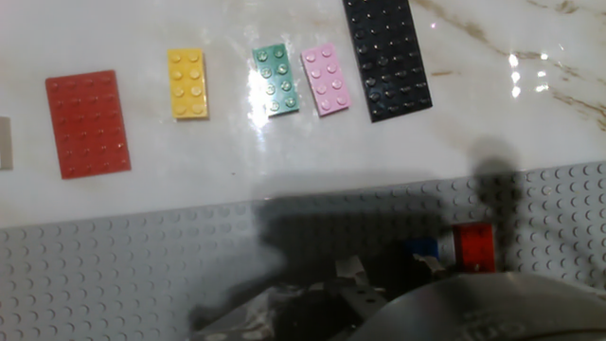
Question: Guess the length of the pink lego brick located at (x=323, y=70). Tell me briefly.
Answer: I'd say 3.2cm.

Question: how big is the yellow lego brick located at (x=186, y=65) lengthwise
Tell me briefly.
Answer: My estimate is 3.2cm.

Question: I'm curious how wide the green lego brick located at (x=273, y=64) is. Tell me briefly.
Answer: About 1.3cm across.

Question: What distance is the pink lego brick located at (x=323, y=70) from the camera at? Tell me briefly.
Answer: Looks like 20.9cm.

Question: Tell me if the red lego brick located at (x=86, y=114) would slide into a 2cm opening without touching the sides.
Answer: No

